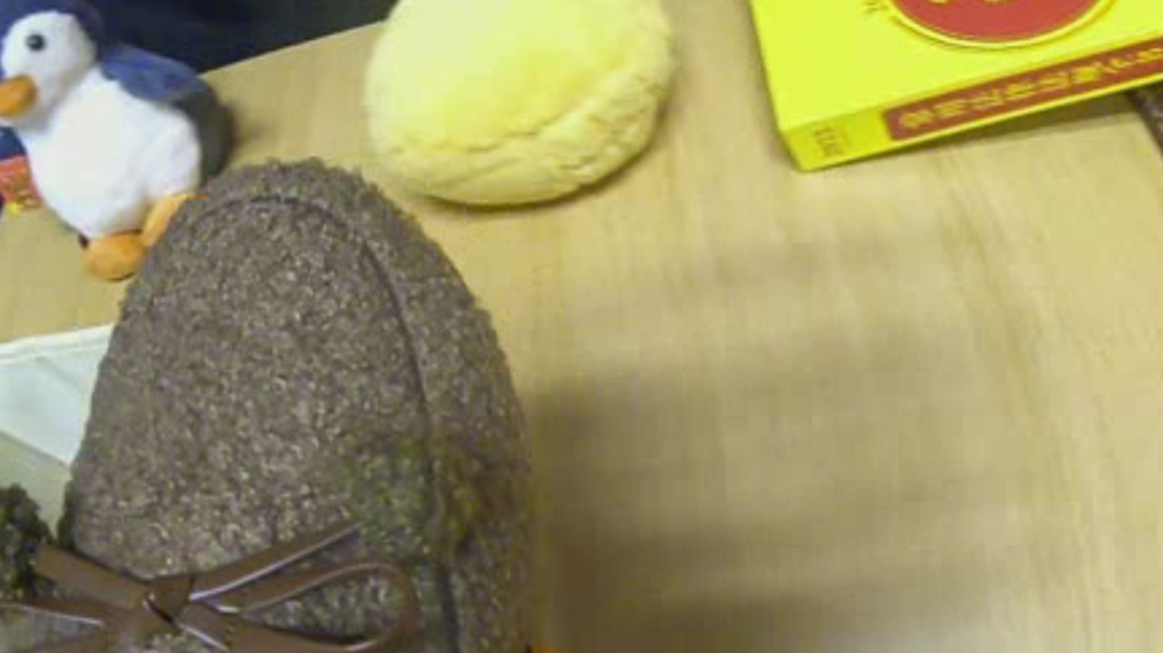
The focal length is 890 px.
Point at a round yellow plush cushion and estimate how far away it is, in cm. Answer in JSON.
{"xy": [519, 66], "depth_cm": 40.8}
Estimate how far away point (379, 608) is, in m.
0.12
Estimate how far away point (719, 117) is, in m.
0.49
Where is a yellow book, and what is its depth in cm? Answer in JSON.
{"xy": [994, 1], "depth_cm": 38.5}
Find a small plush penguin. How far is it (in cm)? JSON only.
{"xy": [82, 111], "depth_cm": 49.4}
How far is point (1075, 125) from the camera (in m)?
0.41
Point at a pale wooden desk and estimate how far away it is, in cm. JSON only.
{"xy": [1115, 535], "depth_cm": 30.0}
